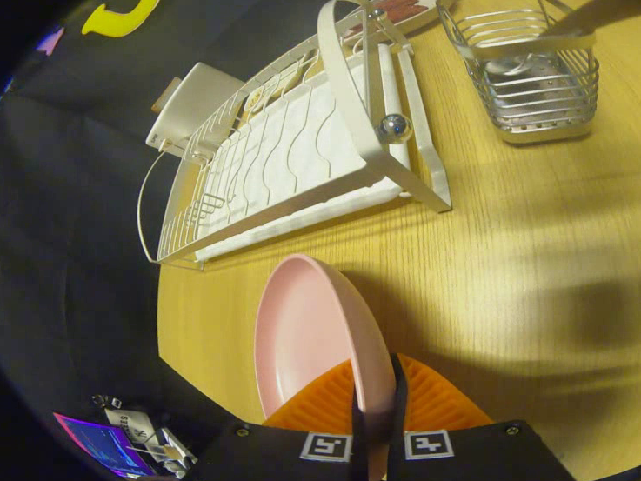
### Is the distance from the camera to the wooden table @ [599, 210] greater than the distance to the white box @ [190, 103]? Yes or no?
no

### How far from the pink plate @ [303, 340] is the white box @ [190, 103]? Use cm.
49.7 cm

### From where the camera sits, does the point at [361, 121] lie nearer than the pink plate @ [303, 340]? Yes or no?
yes

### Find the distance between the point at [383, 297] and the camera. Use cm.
19.1 cm

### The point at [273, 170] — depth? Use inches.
12.7 in

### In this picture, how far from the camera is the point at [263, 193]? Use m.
0.324 m

